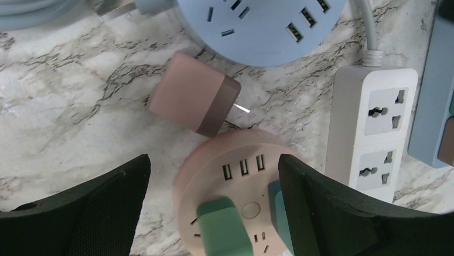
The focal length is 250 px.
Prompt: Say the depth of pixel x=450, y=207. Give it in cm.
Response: 29.3 cm

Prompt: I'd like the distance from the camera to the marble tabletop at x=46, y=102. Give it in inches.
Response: 6.2 in

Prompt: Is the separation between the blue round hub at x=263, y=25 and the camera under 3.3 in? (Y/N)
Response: N

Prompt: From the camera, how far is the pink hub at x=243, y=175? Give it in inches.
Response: 6.9 in

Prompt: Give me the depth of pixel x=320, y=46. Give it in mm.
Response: 190 mm

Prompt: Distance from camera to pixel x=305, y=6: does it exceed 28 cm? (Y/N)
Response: N

